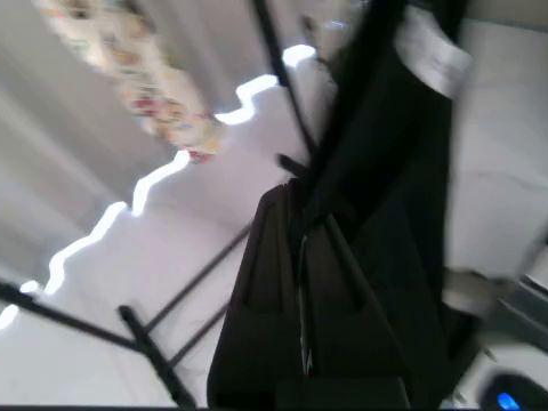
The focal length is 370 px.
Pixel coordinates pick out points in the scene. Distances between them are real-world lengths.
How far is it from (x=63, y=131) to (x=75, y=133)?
3.8 centimetres

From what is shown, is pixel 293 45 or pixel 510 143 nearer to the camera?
pixel 510 143

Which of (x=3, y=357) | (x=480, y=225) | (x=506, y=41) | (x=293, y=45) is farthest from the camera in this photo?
(x=293, y=45)

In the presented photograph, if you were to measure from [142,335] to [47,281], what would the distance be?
485mm

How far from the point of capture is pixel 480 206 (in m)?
1.044

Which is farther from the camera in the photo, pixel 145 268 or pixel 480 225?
pixel 145 268

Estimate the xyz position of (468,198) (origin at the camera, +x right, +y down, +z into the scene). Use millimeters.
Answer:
(542, -20, 1065)

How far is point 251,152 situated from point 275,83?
0.364 meters

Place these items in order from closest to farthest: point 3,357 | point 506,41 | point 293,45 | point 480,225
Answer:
point 480,225 → point 3,357 → point 506,41 → point 293,45

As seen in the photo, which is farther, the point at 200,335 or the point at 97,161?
the point at 97,161

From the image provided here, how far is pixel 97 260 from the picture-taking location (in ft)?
4.173

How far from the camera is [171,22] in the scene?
1181mm

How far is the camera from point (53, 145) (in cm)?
114.6

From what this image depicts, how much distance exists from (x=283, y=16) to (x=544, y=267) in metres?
1.320

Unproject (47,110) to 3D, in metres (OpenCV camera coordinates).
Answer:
(-0.677, -0.285, 1.075)

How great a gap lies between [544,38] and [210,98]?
117.5 centimetres

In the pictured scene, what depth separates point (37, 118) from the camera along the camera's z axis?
1.069 metres

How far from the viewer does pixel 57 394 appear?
1.038 meters

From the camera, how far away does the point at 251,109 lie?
149.1 cm

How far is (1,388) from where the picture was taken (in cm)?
109.4

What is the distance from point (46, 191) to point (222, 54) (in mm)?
780

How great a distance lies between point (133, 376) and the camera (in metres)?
1.015

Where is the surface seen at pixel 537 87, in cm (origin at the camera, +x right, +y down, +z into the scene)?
(82.4, -37.1, 120.3)
